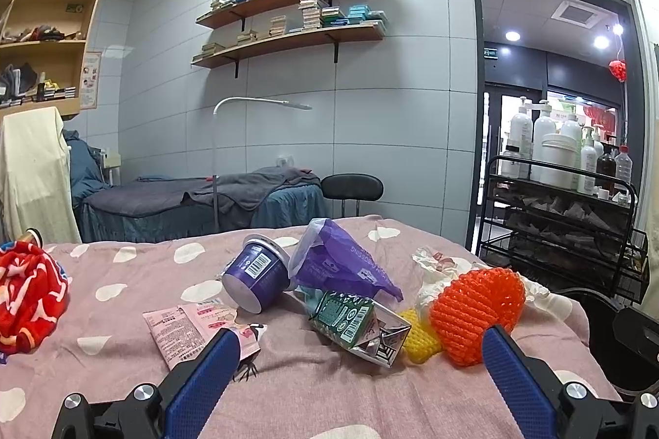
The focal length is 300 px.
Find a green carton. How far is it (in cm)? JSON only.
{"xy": [356, 326], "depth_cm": 23.3}
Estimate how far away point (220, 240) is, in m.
0.593
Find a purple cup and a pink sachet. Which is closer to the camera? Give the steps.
Purple cup: pixel (256, 275), depth ≈ 32.1 cm
Pink sachet: pixel (192, 326), depth ≈ 26.3 cm
Comparison: 26.3 < 32.1
Answer: pink sachet
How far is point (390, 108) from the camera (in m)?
1.401
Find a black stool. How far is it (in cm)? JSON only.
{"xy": [351, 187], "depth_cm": 147.1}
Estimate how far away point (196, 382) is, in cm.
7.4
